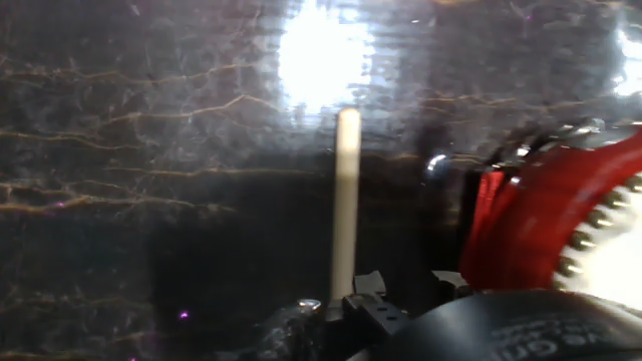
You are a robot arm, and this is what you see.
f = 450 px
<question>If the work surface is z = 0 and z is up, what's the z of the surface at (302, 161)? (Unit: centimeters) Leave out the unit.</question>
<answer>0.0</answer>
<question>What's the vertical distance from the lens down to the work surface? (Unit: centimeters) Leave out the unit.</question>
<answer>30.0</answer>
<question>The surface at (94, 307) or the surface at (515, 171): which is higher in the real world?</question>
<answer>surface at (515, 171)</answer>
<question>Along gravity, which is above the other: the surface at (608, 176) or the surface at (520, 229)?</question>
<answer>surface at (608, 176)</answer>
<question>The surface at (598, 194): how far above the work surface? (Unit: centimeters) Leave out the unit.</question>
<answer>9.7</answer>
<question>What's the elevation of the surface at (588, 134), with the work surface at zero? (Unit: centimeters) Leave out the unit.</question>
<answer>5.8</answer>
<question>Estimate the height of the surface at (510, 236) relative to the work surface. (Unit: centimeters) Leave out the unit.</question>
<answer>6.4</answer>
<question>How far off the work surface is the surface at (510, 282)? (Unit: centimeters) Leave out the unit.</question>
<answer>7.6</answer>
